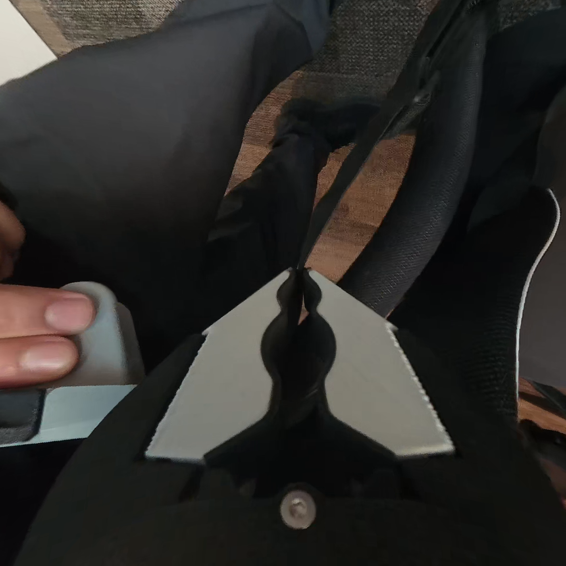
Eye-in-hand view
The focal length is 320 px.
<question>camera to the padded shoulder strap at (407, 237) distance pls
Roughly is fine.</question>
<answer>Roughly 0.16m.</answer>
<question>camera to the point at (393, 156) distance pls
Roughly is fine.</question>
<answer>Roughly 0.90m.</answer>
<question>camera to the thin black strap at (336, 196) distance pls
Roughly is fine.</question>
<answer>Roughly 0.19m.</answer>
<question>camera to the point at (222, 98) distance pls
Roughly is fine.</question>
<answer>Roughly 0.36m.</answer>
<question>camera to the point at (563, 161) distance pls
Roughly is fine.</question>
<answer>Roughly 0.25m.</answer>
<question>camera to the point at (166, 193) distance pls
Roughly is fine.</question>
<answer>Roughly 0.32m.</answer>
